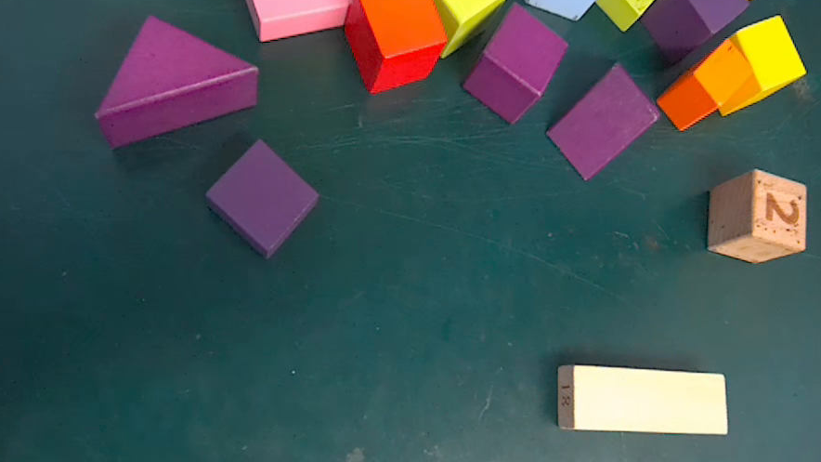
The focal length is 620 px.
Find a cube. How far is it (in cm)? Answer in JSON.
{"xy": [260, 198], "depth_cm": 23.1}
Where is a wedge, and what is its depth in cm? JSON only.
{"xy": [172, 85], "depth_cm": 21.6}
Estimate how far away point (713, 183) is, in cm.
30.9
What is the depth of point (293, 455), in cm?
23.2
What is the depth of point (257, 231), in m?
0.229
